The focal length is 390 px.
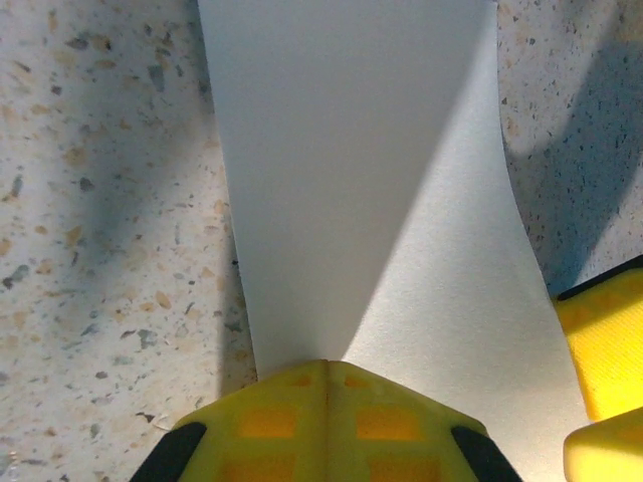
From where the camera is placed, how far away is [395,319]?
107mm

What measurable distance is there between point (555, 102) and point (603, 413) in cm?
11.0

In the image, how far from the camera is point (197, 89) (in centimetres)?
7.3

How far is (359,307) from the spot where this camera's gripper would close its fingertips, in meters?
0.020

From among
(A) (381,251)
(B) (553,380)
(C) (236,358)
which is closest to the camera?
(C) (236,358)

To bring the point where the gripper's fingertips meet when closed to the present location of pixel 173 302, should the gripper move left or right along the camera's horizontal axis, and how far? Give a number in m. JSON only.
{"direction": "left", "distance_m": 0.029}

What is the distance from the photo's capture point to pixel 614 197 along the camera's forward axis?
0.181 m

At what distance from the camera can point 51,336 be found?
6.4 cm

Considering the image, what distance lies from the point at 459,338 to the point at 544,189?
0.067 metres

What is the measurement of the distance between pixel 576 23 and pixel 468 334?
0.126 meters

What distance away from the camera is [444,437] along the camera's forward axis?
0.060 m

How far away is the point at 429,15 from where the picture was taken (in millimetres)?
105

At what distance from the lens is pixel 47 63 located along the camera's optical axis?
0.060m

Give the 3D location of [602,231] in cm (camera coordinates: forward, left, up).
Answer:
(17.7, -12.8, 0.4)

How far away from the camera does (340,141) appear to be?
9.2 centimetres

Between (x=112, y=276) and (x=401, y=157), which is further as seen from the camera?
(x=401, y=157)

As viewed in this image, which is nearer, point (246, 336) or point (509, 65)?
point (246, 336)

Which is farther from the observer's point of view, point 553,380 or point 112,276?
point 553,380

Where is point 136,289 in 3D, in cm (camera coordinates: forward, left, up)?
(7.0, 3.3, -0.9)

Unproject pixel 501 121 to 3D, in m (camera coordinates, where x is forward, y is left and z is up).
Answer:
(0.127, -0.059, 0.039)

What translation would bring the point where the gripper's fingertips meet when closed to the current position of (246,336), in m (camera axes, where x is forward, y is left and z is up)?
(-0.010, 0.017, 0.014)

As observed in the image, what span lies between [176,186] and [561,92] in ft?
0.478

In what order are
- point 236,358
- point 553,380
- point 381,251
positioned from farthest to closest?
point 553,380, point 381,251, point 236,358

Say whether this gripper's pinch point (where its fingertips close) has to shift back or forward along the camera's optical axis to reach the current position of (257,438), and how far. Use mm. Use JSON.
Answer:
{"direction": "back", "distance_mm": 32}

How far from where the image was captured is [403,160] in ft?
0.341

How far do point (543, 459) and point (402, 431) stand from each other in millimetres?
132
